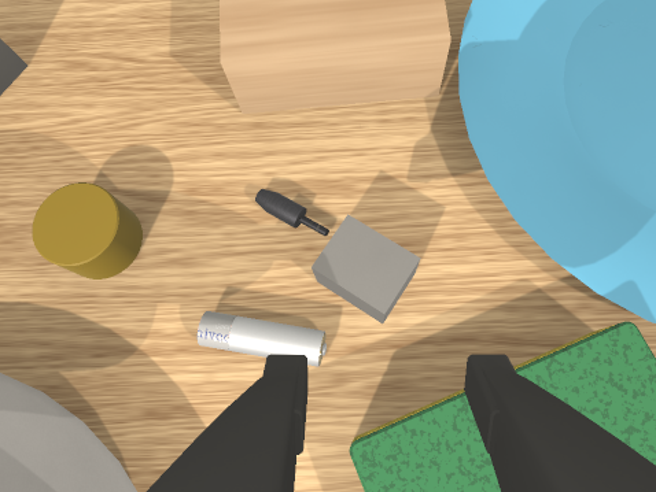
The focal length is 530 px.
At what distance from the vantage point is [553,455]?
9.2 centimetres

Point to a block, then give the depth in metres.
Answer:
[365, 267], 0.202 metres

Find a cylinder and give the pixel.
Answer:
(87, 230)

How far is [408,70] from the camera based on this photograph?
228 millimetres

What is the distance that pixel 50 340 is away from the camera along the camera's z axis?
0.751 feet

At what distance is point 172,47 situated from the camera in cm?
26.8

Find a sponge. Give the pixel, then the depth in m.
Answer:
(578, 374), 0.180 m

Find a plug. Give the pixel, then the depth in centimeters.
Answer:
(287, 210), 22.7 centimeters

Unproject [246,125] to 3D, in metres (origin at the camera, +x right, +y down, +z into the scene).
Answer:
(-0.039, -0.058, 0.252)

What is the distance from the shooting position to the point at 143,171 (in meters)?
0.25

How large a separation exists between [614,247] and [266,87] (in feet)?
0.53

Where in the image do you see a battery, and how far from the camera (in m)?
(260, 337), 0.208 m

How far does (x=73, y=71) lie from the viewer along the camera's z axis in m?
0.27

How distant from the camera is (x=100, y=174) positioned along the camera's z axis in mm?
250

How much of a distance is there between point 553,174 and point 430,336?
0.283 feet

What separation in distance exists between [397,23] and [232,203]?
10.5 cm

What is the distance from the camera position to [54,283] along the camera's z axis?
0.775 feet

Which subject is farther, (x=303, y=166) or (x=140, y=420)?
(x=303, y=166)

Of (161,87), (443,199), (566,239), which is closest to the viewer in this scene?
(566,239)

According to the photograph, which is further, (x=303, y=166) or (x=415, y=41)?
(x=303, y=166)

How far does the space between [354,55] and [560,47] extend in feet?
0.34

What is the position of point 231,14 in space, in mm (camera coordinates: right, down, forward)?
(-41, -97, 221)
